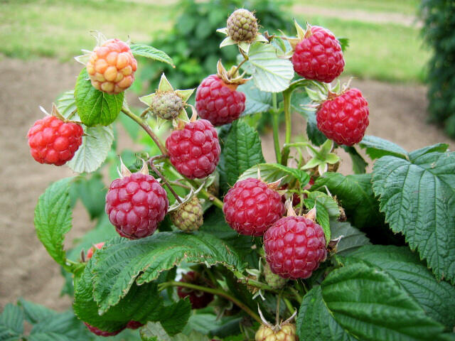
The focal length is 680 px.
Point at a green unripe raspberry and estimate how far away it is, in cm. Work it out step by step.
Location: (188, 216)
Edges: (178, 228), (200, 202)
Size in pixels = √((200 − 178)² + (228 − 202)²) = 34 px
Real size ≈ 1.2 cm
Distance from the camera = focal length × real size ÷ size in pixels = 680 × 1.2 ÷ 34 = 24.0 cm
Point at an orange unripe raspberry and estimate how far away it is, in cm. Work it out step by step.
Location: (111, 67)
Edges: (108, 93), (115, 39)
Size in pixels = √((115 − 108)² + (93 − 39)²) = 54 px
Real size ≈ 1.8 cm
Distance from the camera = focal length × real size ÷ size in pixels = 680 × 1.8 ÷ 54 = 22.7 cm
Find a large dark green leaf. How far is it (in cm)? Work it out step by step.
Location: (152, 261)
Edges: (94, 276), (226, 244)
Size in pixels = √((226 − 94)² + (276 − 244)²) = 136 px
Real size ≈ 4.7 cm
Distance from the camera = focal length × real size ÷ size in pixels = 680 × 4.7 ÷ 136 = 23.5 cm
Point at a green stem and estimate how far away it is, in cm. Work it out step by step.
Location: (213, 293)
Edges: (163, 283), (260, 317)
Size in pixels = √((260 − 163)² + (317 − 283)²) = 103 px
Real size ≈ 4.2 cm
Distance from the camera = focal length × real size ÷ size in pixels = 680 × 4.2 ÷ 103 = 27.7 cm
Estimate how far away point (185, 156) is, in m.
0.236
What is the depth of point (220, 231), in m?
0.261
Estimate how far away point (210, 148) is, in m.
0.240
